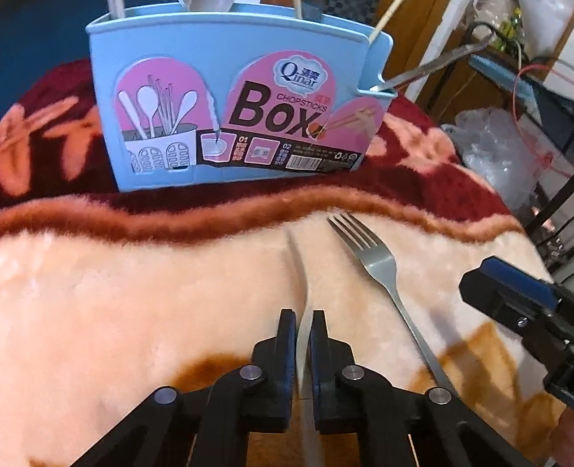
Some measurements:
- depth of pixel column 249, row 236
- 14.8 centimeters.
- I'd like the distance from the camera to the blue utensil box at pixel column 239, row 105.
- 13.3 centimeters.
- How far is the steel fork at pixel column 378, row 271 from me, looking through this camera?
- 14.6 centimeters.
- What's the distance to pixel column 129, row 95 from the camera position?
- 10.8 centimeters.
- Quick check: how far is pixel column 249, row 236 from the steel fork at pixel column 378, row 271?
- 7.3 centimeters.
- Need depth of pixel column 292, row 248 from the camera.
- 14.8 centimeters.
